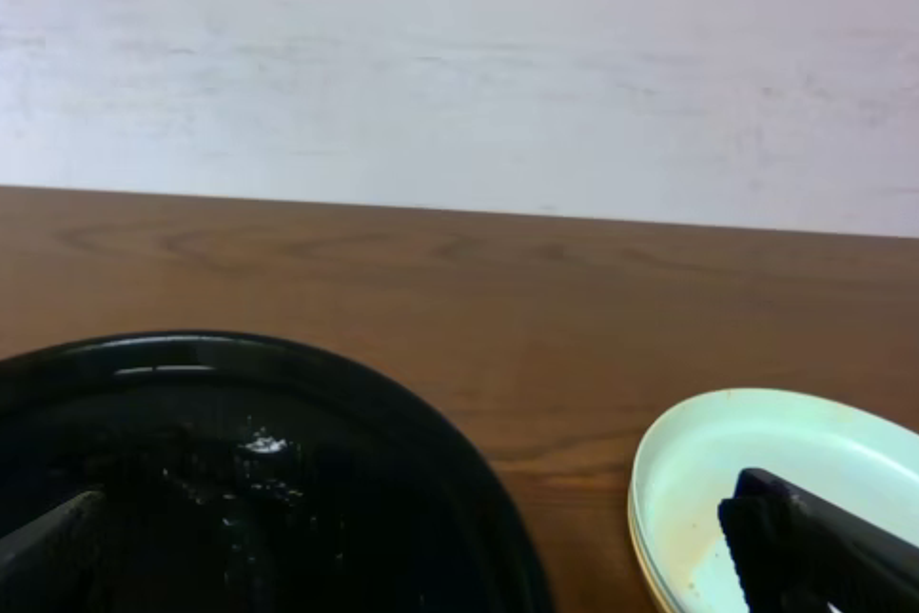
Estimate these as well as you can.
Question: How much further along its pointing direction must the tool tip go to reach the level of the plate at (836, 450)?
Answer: ~19 centimetres

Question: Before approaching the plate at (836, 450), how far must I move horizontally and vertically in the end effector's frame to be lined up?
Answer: right 22 centimetres and down 13 centimetres

